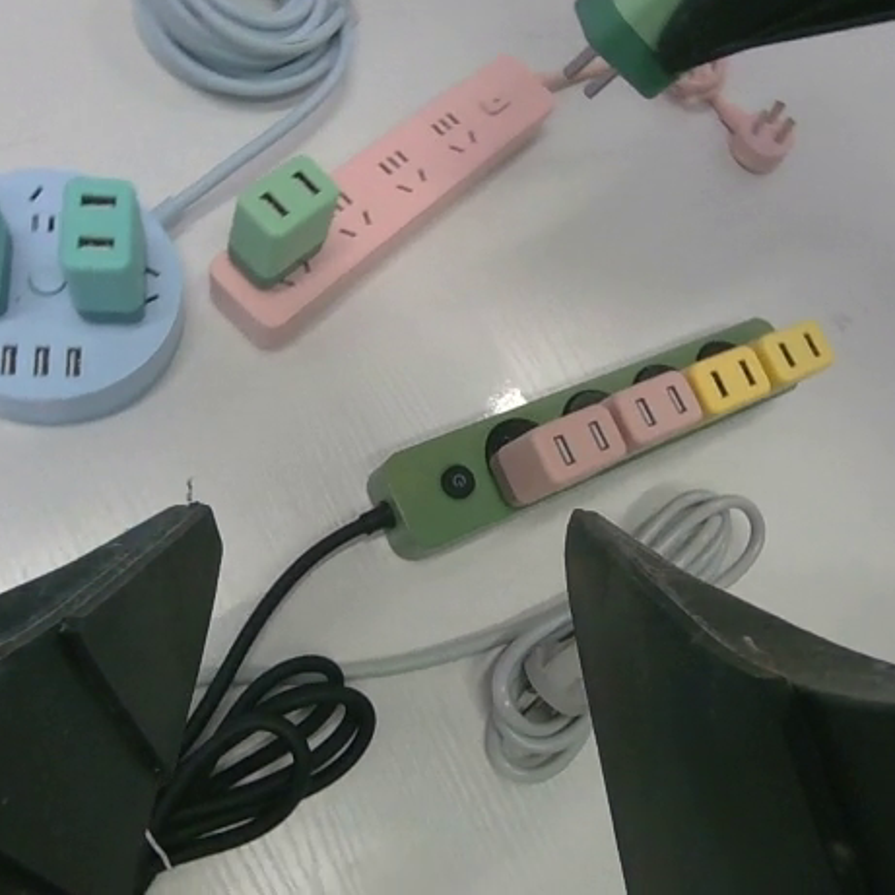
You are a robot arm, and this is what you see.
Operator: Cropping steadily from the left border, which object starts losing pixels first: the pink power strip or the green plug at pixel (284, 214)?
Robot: The green plug.
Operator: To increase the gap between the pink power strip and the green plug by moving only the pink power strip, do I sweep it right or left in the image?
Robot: Right.
